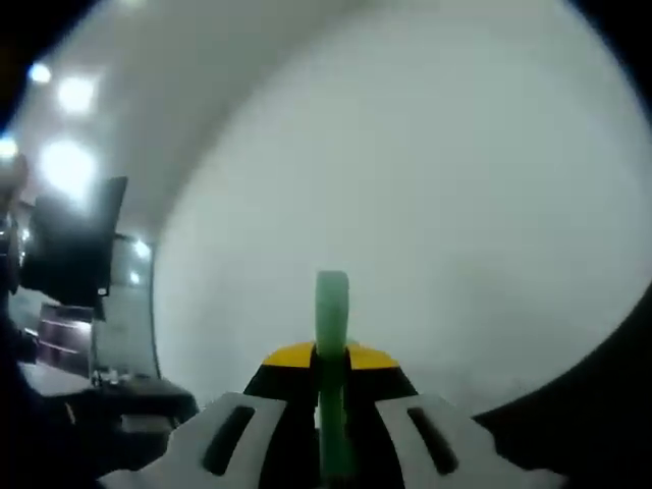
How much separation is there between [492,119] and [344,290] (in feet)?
1.482

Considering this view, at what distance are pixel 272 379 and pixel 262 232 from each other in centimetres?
53.6

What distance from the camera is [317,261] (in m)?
0.455

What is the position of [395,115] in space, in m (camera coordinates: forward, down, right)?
(0.410, -0.291, 0.152)

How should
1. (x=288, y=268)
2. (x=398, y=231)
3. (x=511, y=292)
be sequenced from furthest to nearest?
1. (x=288, y=268)
2. (x=398, y=231)
3. (x=511, y=292)

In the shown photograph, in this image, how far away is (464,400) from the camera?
9.11 inches

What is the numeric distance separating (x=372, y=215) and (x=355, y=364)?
340 mm

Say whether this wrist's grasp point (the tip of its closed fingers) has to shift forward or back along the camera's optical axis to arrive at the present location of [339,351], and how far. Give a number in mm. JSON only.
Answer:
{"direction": "back", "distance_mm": 29}

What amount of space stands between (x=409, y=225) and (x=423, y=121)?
0.232 meters

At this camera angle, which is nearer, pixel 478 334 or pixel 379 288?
pixel 478 334

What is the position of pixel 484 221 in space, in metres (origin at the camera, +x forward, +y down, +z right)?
(0.281, -0.036, 0.251)

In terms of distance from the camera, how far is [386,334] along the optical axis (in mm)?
341

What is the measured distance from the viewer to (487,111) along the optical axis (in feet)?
0.934

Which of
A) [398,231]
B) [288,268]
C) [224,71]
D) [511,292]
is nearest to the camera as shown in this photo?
[511,292]

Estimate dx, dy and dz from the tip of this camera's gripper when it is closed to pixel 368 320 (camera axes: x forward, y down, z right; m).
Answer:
(0.238, 0.082, 0.059)

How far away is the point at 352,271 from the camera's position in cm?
40.3

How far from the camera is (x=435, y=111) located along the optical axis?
13.95 inches

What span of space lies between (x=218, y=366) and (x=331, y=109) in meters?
0.910

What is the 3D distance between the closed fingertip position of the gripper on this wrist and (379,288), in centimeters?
25.2

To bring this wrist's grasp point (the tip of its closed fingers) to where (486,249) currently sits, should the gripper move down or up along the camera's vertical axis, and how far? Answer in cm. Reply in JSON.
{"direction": "up", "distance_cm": 4.7}

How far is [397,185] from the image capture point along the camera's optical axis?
0.383 metres

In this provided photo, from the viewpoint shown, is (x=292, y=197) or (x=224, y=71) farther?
(x=224, y=71)

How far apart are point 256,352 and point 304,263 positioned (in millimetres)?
291

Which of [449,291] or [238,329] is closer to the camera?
[449,291]

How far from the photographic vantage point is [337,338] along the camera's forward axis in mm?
96

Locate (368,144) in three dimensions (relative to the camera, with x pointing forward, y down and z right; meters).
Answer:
(0.438, -0.222, 0.088)

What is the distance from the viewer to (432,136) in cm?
35.4
